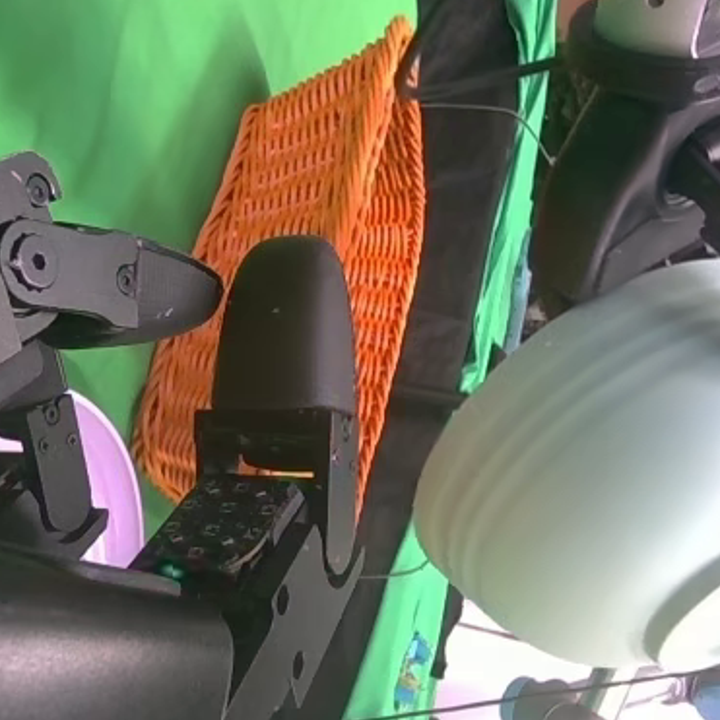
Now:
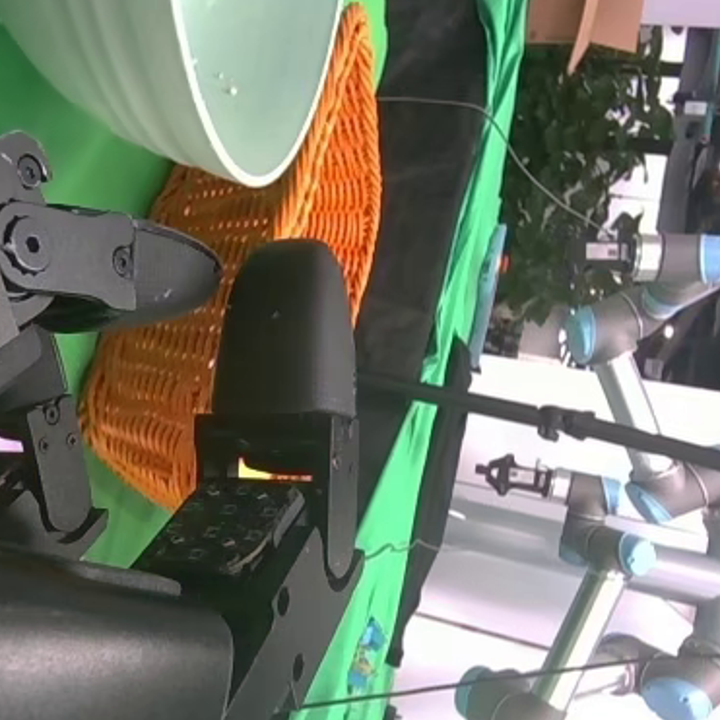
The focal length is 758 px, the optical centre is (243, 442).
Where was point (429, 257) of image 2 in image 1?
[466, 264]
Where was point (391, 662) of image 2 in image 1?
[435, 675]
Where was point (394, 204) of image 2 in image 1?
[432, 212]
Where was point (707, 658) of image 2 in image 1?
out of view
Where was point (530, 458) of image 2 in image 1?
hidden
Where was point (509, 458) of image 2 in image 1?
hidden
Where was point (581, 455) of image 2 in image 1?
hidden
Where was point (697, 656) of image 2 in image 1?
out of view
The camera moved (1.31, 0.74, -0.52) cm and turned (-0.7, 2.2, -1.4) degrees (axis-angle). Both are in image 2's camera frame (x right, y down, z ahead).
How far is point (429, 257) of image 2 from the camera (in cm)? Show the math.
In image 1: (466, 264)
Lens distortion: small
Without the rotation = (466, 264) rotated by (0.7, -2.2, 1.4) degrees = (440, 261)
Shift in x = 440 − 429 = 11 px
Pixels from centre = 440 − 243 = 197 px
Depth = (focal length × move right − pixels from centre × move ahead) ÷ shift = (758 × 1.31 − 197 × (-0.52)) ÷ 11 = (992.98 − (-102.44)) ÷ 11 = 1095.42 ÷ 11 = 99.6 cm
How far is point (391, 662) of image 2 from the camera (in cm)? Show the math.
In image 1: (435, 675)
Lens distortion: small
Without the rotation = (435, 675) rotated by (0.7, -2.2, 1.4) degrees = (398, 667)
Shift in x = 398 − 391 = 7 px, too small to triangulate
Depth ≈ 146.1 cm
